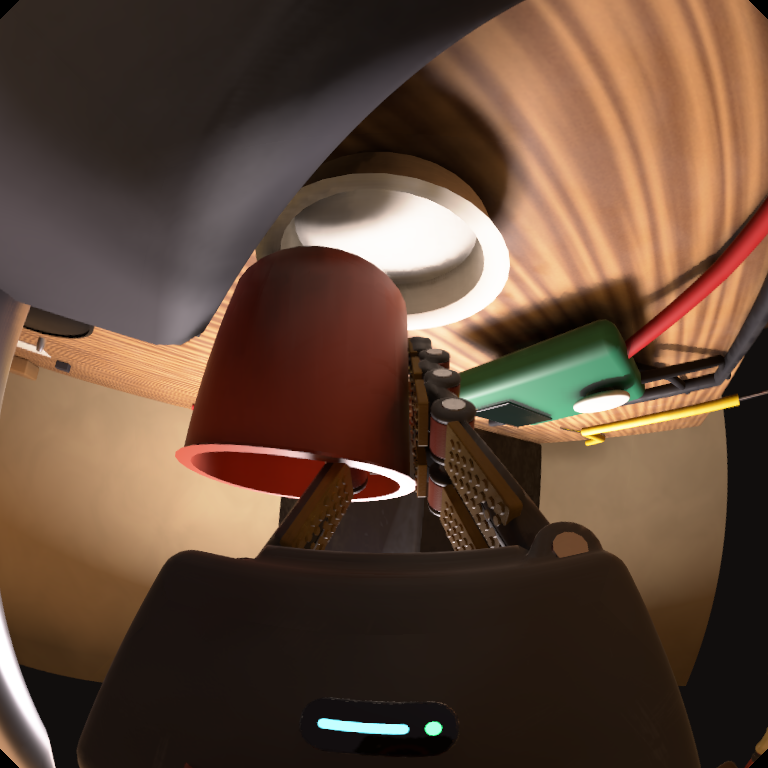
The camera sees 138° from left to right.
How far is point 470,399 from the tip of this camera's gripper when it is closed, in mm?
191

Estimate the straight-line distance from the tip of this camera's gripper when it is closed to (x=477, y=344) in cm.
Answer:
22.8

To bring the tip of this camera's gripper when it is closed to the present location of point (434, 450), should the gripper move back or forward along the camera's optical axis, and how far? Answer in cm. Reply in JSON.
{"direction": "back", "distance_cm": 6.5}

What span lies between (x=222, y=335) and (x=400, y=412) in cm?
8.3

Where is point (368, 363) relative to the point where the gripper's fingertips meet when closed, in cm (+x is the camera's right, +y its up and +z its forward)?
(-1.4, 1.0, -4.8)

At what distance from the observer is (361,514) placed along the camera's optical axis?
2.891 feet

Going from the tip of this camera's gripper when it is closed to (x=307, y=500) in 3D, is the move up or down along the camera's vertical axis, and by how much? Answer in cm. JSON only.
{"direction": "down", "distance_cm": 3.1}

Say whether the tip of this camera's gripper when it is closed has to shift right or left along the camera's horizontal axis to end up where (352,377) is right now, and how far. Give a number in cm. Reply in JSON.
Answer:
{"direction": "left", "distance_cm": 1.9}

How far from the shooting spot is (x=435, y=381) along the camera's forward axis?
0.119 m

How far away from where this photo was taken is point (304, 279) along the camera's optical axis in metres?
0.127

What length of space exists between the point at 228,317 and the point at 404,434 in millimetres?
93

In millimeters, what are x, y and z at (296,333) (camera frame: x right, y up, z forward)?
(-32, 18, 113)

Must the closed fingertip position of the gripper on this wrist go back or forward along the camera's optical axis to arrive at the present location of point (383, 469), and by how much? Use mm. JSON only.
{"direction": "back", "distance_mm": 63}

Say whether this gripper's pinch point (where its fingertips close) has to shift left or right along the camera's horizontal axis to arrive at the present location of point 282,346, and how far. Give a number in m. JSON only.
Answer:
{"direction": "left", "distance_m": 0.044}

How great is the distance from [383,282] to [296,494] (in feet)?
0.424

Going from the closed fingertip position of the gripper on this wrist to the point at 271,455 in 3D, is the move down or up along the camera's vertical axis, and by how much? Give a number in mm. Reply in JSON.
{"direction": "down", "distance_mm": 41}

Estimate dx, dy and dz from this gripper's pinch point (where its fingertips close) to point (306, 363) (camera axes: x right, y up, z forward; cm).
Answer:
(-3.5, 0.9, -6.1)

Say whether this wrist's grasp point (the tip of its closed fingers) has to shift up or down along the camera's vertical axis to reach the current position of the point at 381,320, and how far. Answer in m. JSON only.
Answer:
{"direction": "up", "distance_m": 0.029}

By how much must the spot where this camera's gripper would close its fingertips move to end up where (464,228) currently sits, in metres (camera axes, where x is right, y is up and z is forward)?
(0.043, 0.099, 0.011)

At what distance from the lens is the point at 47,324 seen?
0.281m
